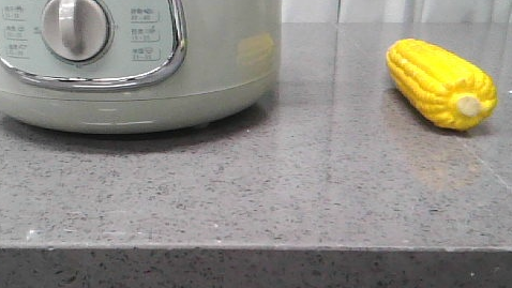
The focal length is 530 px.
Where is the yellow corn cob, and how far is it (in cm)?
(446, 89), 36.6 cm
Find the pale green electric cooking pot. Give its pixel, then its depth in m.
(70, 34), 0.297 m
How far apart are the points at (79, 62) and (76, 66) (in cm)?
0.4
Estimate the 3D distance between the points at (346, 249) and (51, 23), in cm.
21.0
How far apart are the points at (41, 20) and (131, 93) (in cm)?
6.7
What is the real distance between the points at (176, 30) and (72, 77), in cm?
6.9
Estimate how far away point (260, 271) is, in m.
0.256
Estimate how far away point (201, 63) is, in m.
0.340
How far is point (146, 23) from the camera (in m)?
0.312
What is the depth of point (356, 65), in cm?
85.4
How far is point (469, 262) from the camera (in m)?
0.253
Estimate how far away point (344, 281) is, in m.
0.258
